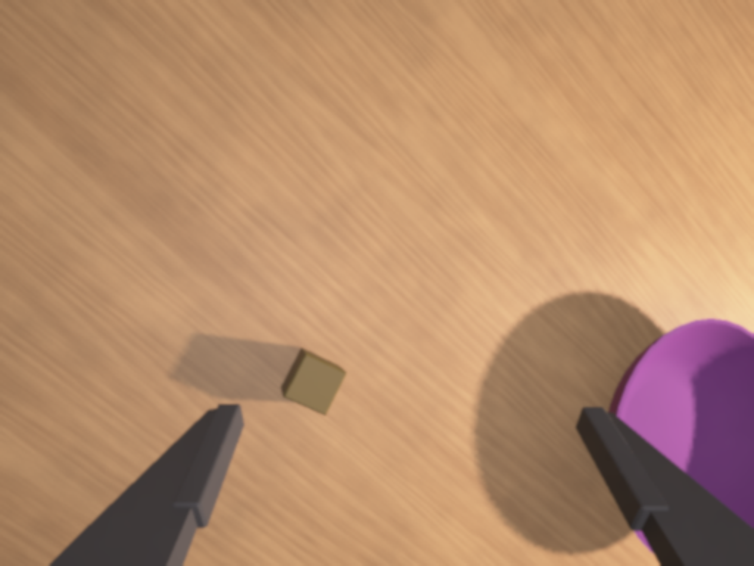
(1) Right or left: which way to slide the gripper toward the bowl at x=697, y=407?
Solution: right
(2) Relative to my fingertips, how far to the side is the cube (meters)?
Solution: left 0.043
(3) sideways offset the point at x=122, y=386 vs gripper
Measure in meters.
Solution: left 0.144
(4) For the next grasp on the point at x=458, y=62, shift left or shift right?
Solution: right
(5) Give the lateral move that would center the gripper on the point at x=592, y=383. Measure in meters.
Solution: right 0.150
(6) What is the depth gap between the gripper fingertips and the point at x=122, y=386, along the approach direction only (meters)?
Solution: 0.087
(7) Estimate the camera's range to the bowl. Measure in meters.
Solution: 0.324
